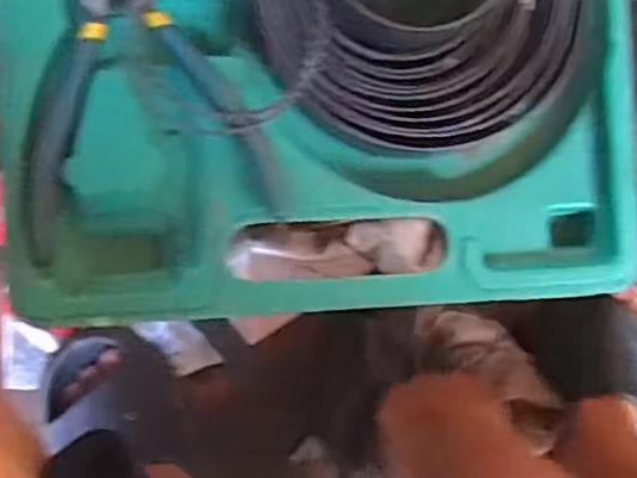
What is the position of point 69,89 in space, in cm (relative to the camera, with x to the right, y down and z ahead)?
(-10.0, -6.0, 29.9)

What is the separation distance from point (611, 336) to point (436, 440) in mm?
250

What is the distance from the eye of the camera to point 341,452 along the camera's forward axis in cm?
65.5

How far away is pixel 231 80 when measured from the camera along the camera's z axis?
30.4 cm

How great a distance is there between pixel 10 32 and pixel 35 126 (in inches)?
1.55

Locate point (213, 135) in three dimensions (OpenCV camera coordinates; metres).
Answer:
(-0.043, -0.042, 0.304)

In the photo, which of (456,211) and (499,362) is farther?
(499,362)

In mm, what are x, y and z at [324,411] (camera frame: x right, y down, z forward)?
(5, 150, 656)

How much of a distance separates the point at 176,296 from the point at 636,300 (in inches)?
18.73

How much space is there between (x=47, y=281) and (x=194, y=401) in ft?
1.302

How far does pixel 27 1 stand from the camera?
29.8 centimetres

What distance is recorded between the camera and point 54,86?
0.982 feet

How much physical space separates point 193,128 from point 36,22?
75mm

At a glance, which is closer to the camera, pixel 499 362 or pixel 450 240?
pixel 450 240

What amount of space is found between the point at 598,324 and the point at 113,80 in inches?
19.84

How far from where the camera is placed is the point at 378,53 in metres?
0.307

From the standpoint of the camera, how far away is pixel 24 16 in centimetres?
29.8

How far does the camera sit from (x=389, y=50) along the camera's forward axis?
0.307 m

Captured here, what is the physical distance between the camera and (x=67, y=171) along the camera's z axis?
0.980 feet

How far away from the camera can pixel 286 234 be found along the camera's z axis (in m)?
0.635
